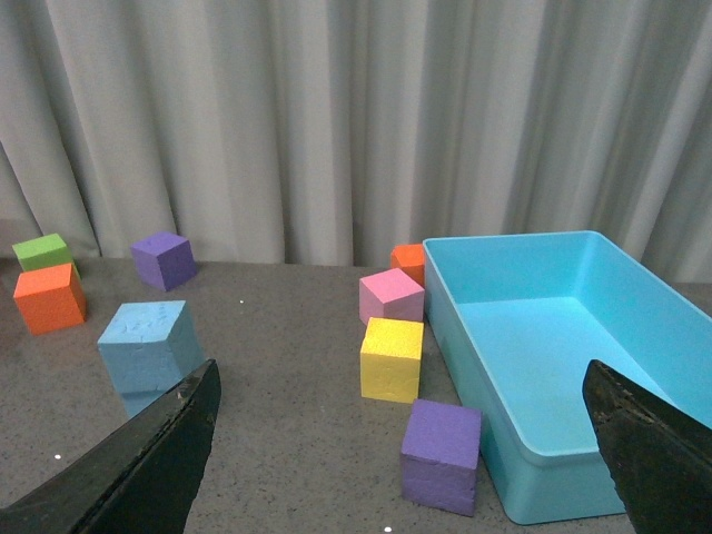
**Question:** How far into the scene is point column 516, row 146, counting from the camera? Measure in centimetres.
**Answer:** It's about 61.2 centimetres away.

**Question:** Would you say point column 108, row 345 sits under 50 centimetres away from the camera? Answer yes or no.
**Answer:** Yes

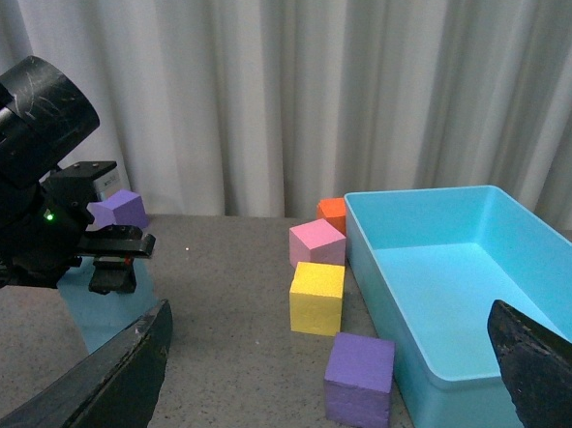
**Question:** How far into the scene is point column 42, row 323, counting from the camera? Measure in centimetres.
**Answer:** It's about 48.4 centimetres away.

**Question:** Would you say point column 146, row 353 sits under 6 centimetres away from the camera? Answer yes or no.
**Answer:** No

